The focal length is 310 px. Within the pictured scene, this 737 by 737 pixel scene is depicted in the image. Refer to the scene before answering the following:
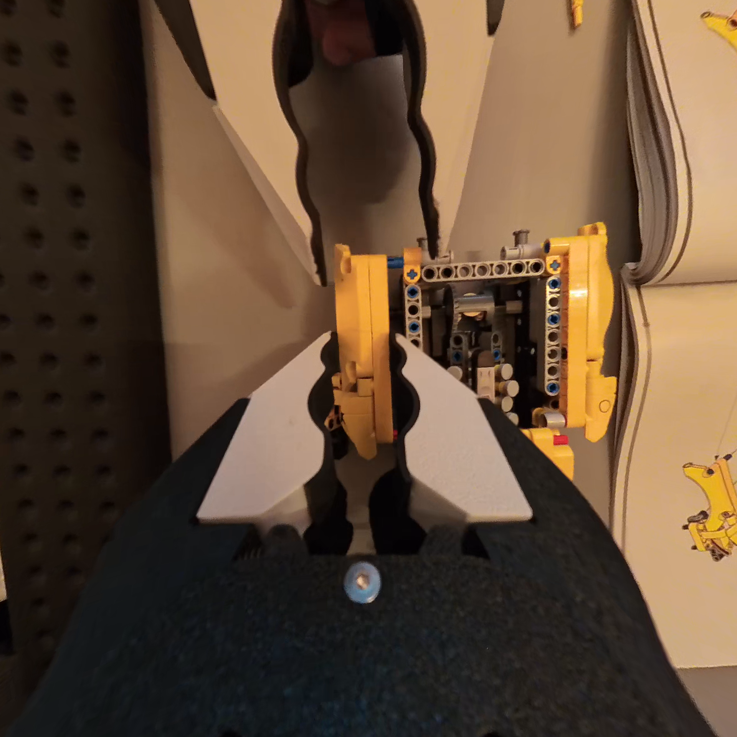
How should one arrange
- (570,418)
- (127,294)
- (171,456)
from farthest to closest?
(171,456), (127,294), (570,418)

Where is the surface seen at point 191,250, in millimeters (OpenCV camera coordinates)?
(-105, -70, 183)

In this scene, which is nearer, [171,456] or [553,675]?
[553,675]

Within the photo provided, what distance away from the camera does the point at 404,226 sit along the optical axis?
180mm

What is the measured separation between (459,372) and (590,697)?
120 mm

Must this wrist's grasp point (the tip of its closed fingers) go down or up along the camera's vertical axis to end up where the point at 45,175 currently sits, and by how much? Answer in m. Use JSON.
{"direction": "up", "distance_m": 0.083}

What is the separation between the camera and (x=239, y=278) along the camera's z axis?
0.606 ft

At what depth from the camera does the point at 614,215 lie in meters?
0.177

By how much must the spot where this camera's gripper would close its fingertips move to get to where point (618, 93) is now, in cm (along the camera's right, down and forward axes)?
(13.7, -13.5, 1.6)

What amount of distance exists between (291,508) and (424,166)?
0.119 meters

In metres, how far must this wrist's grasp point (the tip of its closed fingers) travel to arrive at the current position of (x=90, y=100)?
0.182

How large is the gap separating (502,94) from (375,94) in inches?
2.75

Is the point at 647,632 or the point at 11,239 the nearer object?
the point at 647,632

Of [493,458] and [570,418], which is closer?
[493,458]

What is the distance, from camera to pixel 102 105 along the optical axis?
156 millimetres

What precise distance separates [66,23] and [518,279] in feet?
0.823

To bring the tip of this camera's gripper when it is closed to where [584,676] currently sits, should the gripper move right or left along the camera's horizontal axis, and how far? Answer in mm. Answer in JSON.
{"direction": "right", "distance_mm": 29}

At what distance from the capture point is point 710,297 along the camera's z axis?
172 millimetres

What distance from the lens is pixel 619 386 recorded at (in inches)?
7.39

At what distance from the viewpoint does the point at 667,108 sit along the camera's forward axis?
0.148 metres

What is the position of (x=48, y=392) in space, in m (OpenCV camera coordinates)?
(-0.179, 0.013, 0.172)

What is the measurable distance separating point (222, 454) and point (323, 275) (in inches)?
3.24

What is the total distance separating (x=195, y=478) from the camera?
7.1cm

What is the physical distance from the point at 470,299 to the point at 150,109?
205mm

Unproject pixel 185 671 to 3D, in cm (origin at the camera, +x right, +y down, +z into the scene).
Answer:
(-2.4, 4.0, 4.1)

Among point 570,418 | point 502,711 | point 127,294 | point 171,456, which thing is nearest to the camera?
point 502,711

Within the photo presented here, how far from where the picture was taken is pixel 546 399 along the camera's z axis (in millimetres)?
155
